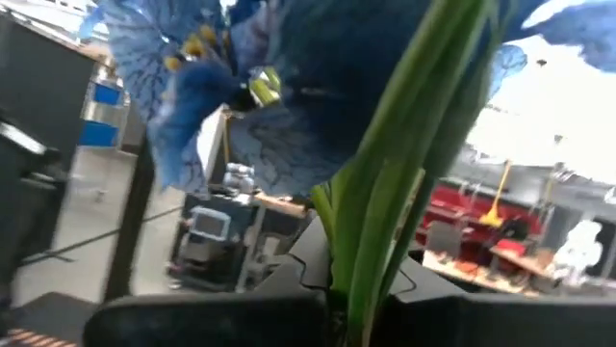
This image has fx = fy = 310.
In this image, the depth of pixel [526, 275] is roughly 3.51 m.
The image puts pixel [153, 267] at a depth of 2.98 m.
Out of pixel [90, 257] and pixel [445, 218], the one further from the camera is pixel [445, 218].
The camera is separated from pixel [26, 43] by 1.94 m.
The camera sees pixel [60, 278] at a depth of 2.42 m.
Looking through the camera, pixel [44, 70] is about 2.13 m away.
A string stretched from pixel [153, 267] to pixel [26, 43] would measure 2.03 m.
